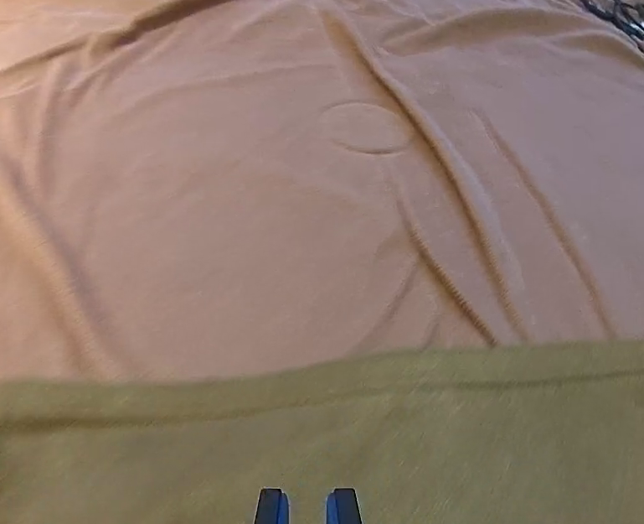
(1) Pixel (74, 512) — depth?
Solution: about 14.8 cm
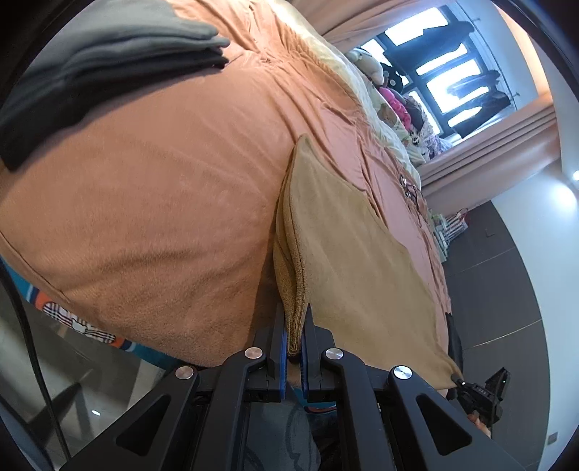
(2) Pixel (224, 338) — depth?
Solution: about 13.1 cm
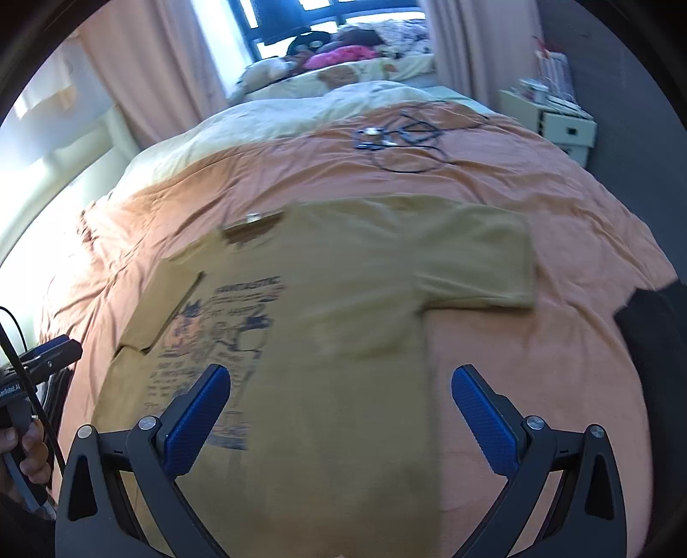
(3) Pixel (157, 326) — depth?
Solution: about 44.1 cm
